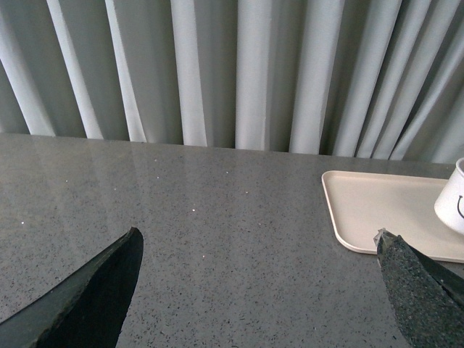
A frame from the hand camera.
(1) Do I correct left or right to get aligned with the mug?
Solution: right
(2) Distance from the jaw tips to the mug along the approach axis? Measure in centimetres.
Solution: approx. 26.2 cm
